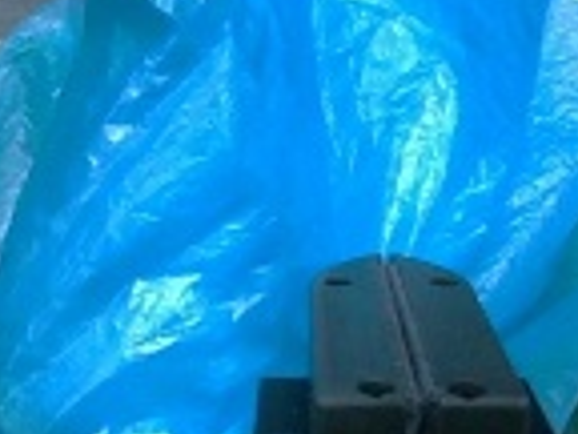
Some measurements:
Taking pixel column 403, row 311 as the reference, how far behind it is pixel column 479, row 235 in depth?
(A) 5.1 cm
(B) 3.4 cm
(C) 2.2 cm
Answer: (B) 3.4 cm
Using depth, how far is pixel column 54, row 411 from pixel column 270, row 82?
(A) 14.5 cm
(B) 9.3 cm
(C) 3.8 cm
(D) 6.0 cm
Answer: (D) 6.0 cm
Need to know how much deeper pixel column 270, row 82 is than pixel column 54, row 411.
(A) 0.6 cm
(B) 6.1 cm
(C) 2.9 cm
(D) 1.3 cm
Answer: (C) 2.9 cm
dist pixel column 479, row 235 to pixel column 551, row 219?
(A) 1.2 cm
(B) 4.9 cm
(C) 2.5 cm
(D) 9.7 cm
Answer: (A) 1.2 cm
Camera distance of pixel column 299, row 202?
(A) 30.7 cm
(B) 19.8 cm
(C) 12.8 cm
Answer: (C) 12.8 cm
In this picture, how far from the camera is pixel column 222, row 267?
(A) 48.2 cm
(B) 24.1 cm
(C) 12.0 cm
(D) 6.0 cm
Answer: (C) 12.0 cm
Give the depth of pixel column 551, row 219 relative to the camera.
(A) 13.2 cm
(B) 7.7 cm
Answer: (A) 13.2 cm
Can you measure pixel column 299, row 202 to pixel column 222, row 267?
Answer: 1.6 cm
